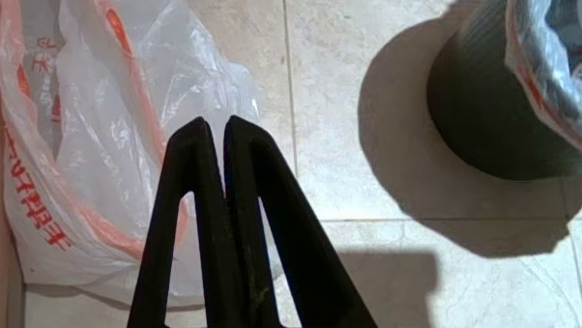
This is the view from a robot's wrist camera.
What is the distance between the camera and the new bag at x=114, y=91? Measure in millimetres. 559 mm
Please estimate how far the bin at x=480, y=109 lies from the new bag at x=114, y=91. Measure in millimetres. 369 mm
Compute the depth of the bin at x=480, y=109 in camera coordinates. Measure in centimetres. 68.7 cm
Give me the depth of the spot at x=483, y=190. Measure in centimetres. 78.6 cm
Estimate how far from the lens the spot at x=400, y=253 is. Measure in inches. 29.2 in
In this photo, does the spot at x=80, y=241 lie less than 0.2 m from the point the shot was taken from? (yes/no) no
